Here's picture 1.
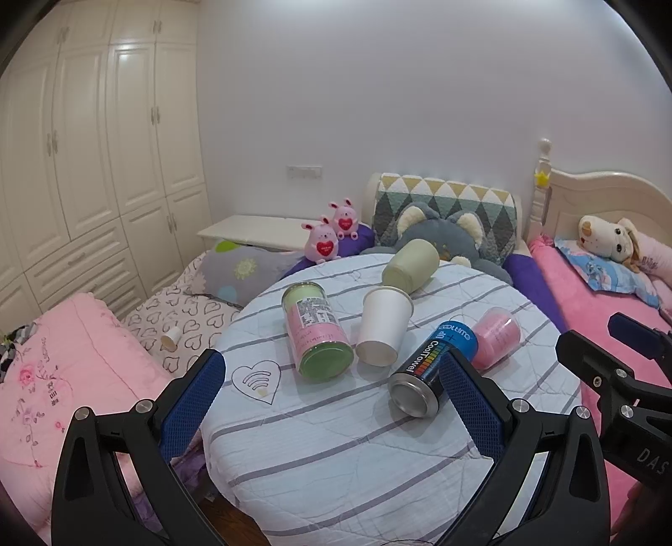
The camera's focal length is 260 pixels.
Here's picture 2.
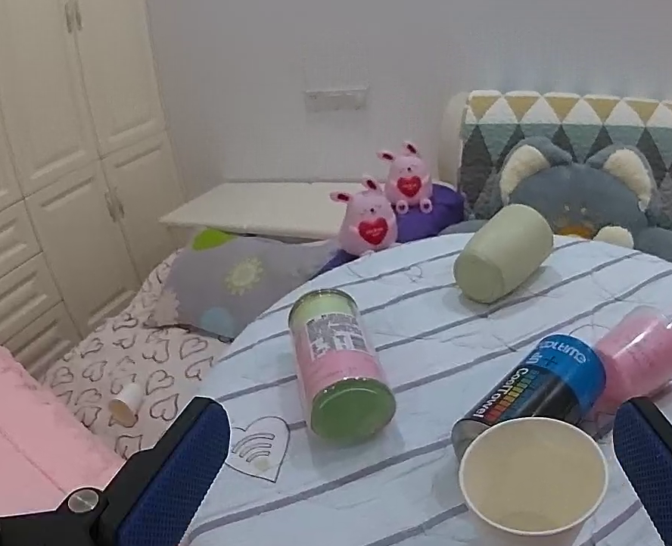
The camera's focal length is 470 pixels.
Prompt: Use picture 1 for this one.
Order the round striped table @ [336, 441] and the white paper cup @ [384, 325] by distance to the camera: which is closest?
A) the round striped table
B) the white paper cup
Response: A)

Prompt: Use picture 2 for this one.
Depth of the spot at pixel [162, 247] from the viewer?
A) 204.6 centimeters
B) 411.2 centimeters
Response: A)

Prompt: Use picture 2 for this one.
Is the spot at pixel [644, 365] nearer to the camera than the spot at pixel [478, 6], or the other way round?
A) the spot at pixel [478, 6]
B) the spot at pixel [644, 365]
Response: B)

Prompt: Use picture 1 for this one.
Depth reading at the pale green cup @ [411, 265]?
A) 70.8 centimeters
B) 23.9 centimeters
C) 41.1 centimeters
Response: C)

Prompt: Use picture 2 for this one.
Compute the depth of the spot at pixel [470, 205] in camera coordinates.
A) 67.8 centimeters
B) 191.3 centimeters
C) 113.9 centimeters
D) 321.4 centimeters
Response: C)

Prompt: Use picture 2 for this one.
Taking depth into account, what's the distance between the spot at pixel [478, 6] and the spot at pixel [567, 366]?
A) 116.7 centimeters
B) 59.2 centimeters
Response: A)

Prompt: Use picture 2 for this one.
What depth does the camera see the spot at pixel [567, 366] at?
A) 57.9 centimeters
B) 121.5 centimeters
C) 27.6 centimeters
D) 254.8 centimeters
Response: C)

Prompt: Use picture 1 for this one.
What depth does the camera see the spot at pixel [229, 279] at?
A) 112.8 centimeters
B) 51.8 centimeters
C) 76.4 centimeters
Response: A)

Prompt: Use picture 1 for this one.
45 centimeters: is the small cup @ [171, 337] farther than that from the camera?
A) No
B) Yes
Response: B)

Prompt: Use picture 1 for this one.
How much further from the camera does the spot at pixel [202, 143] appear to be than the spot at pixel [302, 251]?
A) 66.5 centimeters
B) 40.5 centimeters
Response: B)

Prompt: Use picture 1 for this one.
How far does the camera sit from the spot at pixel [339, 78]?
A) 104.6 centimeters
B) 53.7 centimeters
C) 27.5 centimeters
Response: A)

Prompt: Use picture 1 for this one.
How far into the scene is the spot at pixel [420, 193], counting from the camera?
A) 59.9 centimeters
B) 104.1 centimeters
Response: B)

